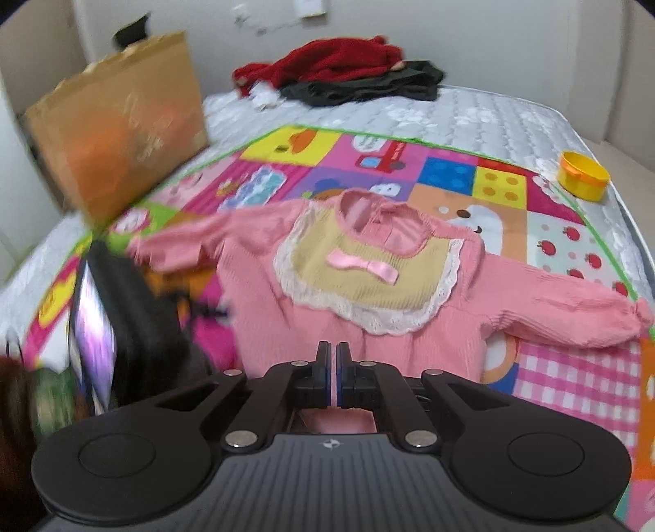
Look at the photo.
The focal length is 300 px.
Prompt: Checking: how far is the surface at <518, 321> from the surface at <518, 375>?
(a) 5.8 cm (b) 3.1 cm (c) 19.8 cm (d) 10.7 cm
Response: (a) 5.8 cm

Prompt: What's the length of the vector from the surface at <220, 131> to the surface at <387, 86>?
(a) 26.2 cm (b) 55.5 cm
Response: (b) 55.5 cm

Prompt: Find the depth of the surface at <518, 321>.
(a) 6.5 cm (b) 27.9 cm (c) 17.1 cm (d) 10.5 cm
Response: (b) 27.9 cm

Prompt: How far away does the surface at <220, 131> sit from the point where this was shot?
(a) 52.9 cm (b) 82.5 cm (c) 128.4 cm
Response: (b) 82.5 cm

